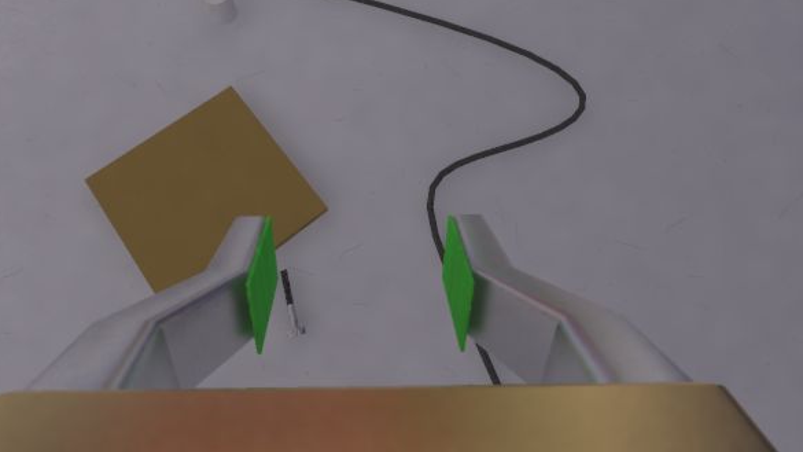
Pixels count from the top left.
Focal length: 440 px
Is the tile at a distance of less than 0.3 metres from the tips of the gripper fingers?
Yes
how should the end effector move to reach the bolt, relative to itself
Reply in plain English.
0.034 metres to the left, 0.093 metres down and 0.071 metres forward, gripper frame.
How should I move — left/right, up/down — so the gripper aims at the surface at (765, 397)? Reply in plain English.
0.198 metres to the right and 0.128 metres down to line up with the surface at (765, 397).
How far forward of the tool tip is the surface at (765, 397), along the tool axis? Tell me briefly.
0.044 metres ahead.
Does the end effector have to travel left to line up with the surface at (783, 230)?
No
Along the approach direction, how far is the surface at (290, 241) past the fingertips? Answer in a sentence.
That'd be 0.101 metres.
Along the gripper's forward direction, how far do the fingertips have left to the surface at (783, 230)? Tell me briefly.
0.104 metres forward.
